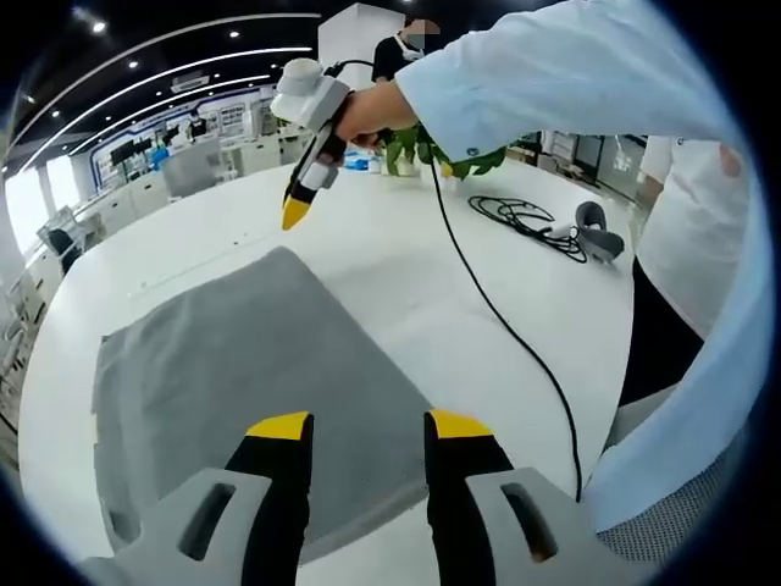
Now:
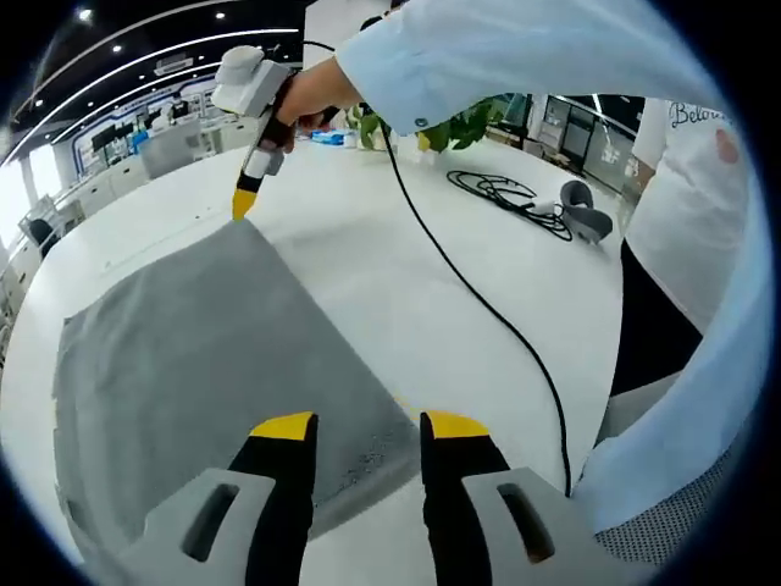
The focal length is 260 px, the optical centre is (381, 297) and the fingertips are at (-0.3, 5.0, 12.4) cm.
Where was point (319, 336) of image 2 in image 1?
[368, 361]
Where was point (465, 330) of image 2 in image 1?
[491, 352]
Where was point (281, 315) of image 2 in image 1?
[332, 342]
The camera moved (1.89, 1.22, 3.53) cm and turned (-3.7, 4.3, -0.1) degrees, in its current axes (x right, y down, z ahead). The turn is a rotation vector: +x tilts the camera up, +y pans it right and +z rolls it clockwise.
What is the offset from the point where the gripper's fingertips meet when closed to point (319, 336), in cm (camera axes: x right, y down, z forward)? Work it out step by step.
Match in image 1: (368, 361)
Lens distortion: small
Without the rotation = (368, 361) rotated by (3.7, -4.3, 0.1) degrees = (349, 344)
Shift in x = 349 − 319 = 30 px
Pixels from centre = 349 − 381 = -32 px
Depth = (focal length × move right − pixels from centre × move ahead) ÷ shift = (260 × 1.89 − (-32) × 3.53) ÷ 30 = (491.4 − (-112.96)) ÷ 30 = 604.36 ÷ 30 = 20.1 cm
Right of the camera = (x − centre x) × depth ÷ focal length = (319 − 381) × 20.1 ÷ 260 = -4.8 cm
Down from the camera = (y − centre y) × depth ÷ focal length = (336 − 297) × 20.1 ÷ 260 = 3.0 cm
Offset = (right, down, depth) − fingertips = (-4.8, 3.0, 20.1) − (-0.3, 5.0, 12.4) = (-4.5, -2.0, 7.7) cm
Is that point where the fingertips would close? no
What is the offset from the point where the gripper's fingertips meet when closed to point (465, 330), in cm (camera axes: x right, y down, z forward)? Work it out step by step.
Match in image 1: (491, 352)
Lens distortion: small
Without the rotation = (491, 352) rotated by (3.7, -4.3, 0.1) degrees = (467, 334)
Shift in y = 334 − 330 = 4 px, too small to triangulate
Depth ≈ 22.6 cm
Right of the camera ≈ 7.7 cm
Down from the camera ≈ 3.0 cm
Offset = (right, down, depth) − fingertips = (7.7, 3.0, 22.6) − (-0.3, 5.0, 12.4) = (8.0, -2.0, 10.2) cm
Is that point where the fingertips would close? no
